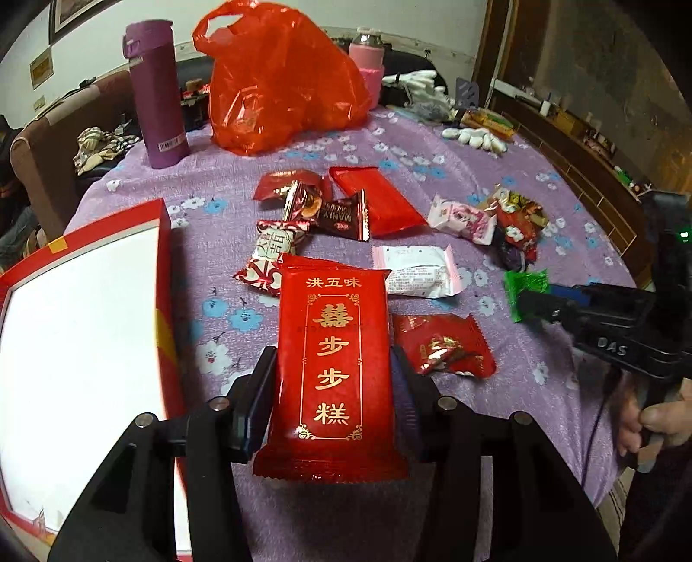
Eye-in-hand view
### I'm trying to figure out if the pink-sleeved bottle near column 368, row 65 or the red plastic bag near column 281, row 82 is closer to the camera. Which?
the red plastic bag

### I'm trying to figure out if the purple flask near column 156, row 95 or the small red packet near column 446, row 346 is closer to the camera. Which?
the small red packet

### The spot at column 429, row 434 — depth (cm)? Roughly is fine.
7 centimetres

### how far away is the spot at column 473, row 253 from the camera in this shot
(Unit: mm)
232 millimetres

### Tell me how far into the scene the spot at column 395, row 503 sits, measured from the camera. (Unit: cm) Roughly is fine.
10 centimetres

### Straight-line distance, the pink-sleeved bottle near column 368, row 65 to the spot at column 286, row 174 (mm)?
354 millimetres

